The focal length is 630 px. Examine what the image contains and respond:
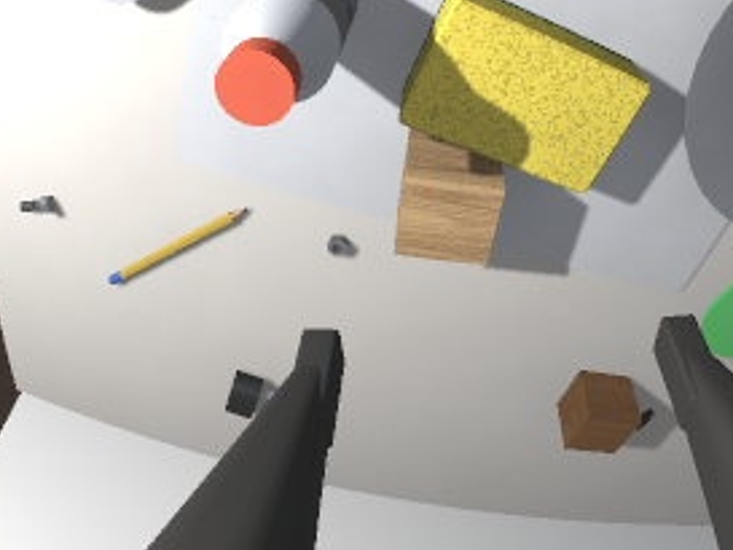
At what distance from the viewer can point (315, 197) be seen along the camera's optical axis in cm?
38.9

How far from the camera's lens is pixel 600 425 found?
1.488ft

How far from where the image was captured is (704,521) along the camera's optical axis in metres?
0.67

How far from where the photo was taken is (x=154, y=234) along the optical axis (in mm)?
428

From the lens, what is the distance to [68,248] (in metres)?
0.45

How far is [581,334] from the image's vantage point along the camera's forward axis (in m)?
0.45

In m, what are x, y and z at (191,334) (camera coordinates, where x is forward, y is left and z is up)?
(0.493, 0.140, -0.050)

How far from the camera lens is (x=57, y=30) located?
13.06 inches

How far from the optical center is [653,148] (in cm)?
34.2
